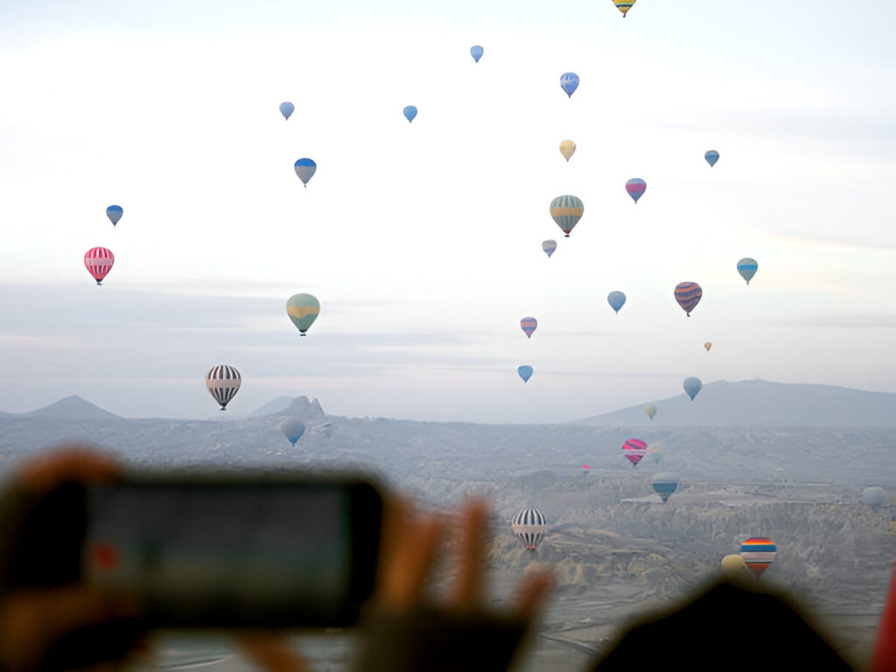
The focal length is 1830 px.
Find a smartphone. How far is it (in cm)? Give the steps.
Position in the image: (234, 548)
Edge pixels: (80, 545), (376, 553)
Size in the image = √((376 − 80)² + (553 − 545)²) = 296 px
True size ≈ 14.0 cm
Depth = focal length × true size ÷ size in the image = 1830 × 14.0 ÷ 296 = 86.6 cm
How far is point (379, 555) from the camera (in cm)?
86.7
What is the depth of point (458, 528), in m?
0.87
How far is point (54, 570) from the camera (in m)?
0.87
